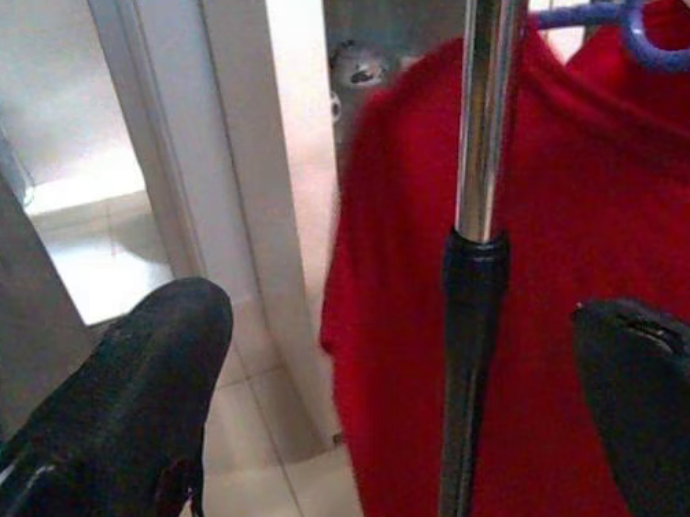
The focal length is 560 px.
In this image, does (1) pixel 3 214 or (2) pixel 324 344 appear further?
(1) pixel 3 214

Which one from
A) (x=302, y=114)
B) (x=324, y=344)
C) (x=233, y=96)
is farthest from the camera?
(x=233, y=96)

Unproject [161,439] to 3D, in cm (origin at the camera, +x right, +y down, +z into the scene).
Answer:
(-2.3, 2.3, 7.0)

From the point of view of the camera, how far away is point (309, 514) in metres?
0.853

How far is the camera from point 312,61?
0.560 m

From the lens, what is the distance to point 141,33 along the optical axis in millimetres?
862

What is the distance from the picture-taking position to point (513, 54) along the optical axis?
0.168 metres

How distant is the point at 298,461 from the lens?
92.2 cm

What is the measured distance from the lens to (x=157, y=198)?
1034 millimetres

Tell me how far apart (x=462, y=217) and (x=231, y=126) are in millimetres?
730

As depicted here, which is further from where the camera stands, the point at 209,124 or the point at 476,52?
the point at 209,124

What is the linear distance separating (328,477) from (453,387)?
0.726 meters

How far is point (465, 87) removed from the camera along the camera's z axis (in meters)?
0.182

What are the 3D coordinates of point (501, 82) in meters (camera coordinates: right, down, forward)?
(0.048, -0.054, 0.172)

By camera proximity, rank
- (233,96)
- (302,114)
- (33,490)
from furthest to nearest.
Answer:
1. (233,96)
2. (302,114)
3. (33,490)

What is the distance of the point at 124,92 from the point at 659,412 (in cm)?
96.9

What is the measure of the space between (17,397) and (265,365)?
0.410 m

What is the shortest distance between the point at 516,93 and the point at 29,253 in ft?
2.578

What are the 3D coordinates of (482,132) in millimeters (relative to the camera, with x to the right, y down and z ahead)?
(45, -41, 184)

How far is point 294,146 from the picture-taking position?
23.93 inches

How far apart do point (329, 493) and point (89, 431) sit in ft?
2.926

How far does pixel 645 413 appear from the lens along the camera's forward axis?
7.5cm
